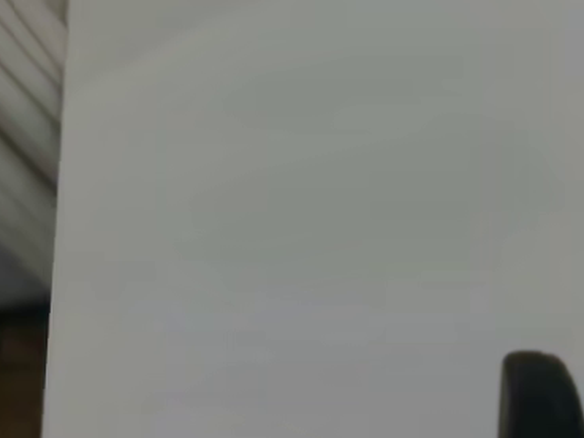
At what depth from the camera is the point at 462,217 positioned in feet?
2.131

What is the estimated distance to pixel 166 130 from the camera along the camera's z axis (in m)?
0.744

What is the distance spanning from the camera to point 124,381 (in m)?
0.659

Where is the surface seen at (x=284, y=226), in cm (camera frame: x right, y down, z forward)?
(-0.6, 0.6, 68.1)

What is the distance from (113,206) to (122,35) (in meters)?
0.162

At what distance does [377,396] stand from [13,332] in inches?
49.29

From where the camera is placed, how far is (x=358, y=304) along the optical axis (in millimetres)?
641

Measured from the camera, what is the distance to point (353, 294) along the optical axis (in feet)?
2.115

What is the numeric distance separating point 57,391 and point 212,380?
4.27 inches

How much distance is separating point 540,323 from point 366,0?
299 mm

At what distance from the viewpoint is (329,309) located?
0.644 m

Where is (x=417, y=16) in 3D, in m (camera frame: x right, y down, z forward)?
(0.096, -0.156, 0.736)

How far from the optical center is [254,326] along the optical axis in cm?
65.3

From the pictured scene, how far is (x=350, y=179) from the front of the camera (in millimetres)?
685

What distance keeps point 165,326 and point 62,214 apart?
5.08 inches

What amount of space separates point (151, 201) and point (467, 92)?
24.3 cm

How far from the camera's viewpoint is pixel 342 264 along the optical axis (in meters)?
0.657

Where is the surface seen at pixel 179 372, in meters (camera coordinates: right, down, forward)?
(-0.073, 0.101, 0.652)
